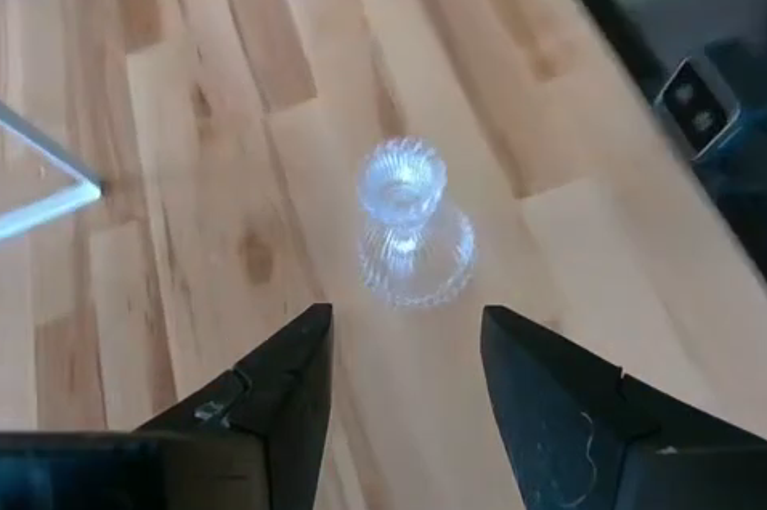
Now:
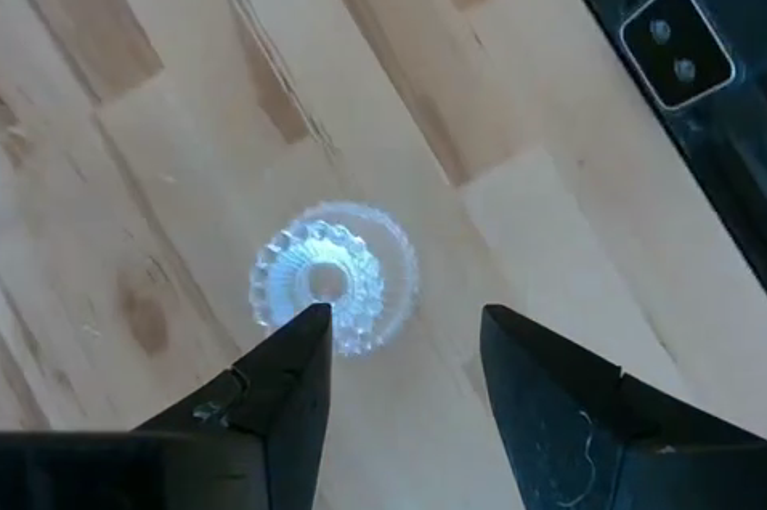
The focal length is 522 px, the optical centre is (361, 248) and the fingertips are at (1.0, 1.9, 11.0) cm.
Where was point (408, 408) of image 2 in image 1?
[453, 363]
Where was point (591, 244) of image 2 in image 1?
[625, 255]
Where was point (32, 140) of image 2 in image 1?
[217, 128]
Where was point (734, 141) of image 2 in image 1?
[759, 198]
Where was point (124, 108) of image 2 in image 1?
[284, 117]
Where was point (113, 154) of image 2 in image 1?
[269, 144]
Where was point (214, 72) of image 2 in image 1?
[352, 102]
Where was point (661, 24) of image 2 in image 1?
[687, 88]
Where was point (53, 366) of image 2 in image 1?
[182, 278]
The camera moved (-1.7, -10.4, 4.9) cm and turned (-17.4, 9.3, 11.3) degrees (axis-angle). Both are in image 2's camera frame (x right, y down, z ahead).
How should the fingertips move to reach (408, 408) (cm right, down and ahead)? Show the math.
Same point in image 1: (453, 363)
Lens distortion: small
Corrected for the turn = (453, 363) rotated by (17.4, -9.3, -11.3) degrees = (371, 191)
Shift in y = 191 - 408 = -217 px
Pixels from centre = 191 - 248 = -57 px
Depth = (focal length · move down - pixels from centre · move ahead) / shift = (522 · (-10.4) - (-57) · 4.9) / (-217) = (-5428.8 - (-279.3)) / (-217) = -5149.5 / (-217) = 23.7 cm
Right of the camera = (x - centre x) · depth / focal length = (408 - 361) · 23.7 / 522 = 2.1 cm
Down from the camera = (y - centre y) · depth / focal length = (408 - 248) · 23.7 / 522 = 7.3 cm
From the fingertips = (right, down, depth) - fingertips = (2.1, 7.3, 23.7) - (1.0, 1.9, 11.0) = (1.1, 5.4, 12.7) cm
Would the fingertips close on that exact spot? no
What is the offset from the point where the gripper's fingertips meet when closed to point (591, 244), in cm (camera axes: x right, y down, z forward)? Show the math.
Same point in image 1: (625, 255)
Lens distortion: small
Corrected for the turn = (625, 255) rotated by (17.4, -9.3, -11.3) degrees = (518, 53)
Shift in y = 53 - 244 = -191 px
Pixels from centre = 53 - 248 = -195 px
Depth = (focal length · move down - pixels from centre · move ahead) / shift = (522 · (-10.4) - (-195) · 4.9) / (-191) = (-5428.8 - (-955.5)) / (-191) = -4473.3 / (-191) = 23.4 cm
Right of the camera = (x - centre x) · depth / focal length = (591 - 361) · 23.4 / 522 = 10.3 cm
Down from the camera = (y - centre y) · depth / focal length = (244 - 248) · 23.4 / 522 = -0.2 cm
From the fingertips = (right, down, depth) - fingertips = (10.3, -0.2, 23.4) - (1.0, 1.9, 11.0) = (9.3, -2.1, 12.4) cm
Would the fingertips close on that exact spot? no
